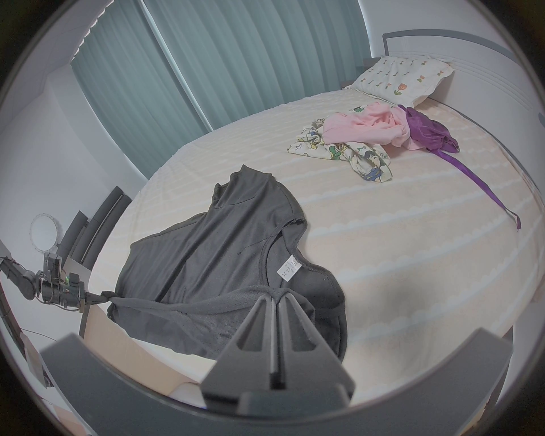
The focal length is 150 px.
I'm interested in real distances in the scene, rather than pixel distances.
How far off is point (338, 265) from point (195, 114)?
1.88 m

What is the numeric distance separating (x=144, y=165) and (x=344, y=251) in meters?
2.81

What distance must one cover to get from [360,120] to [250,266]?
0.40 m

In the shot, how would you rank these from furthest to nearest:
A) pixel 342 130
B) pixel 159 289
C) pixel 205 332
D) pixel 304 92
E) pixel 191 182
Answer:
pixel 304 92, pixel 191 182, pixel 342 130, pixel 159 289, pixel 205 332

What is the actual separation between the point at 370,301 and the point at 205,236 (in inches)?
12.35

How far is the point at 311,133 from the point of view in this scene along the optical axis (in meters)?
0.40

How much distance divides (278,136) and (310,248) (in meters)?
0.49

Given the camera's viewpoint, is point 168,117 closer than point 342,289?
No

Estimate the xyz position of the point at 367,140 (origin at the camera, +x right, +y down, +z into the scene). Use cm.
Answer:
(20.1, -16.3, 25.5)

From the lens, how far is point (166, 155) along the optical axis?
1703 millimetres

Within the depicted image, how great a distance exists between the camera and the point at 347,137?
28.1 cm

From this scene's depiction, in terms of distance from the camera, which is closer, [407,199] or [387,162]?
[407,199]

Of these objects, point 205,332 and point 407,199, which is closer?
point 205,332

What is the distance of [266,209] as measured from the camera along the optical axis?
284mm

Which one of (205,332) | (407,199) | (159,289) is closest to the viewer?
(205,332)

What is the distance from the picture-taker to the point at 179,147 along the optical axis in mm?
1611

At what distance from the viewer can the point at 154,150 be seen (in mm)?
1622

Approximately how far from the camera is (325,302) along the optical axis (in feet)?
0.54

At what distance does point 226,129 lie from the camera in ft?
3.28

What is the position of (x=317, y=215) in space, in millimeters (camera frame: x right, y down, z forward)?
(79, -4, 253)

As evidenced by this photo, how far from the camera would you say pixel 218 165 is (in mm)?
547

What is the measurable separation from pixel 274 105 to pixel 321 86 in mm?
499

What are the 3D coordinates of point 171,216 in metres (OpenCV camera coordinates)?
(-0.336, -0.005, 0.432)
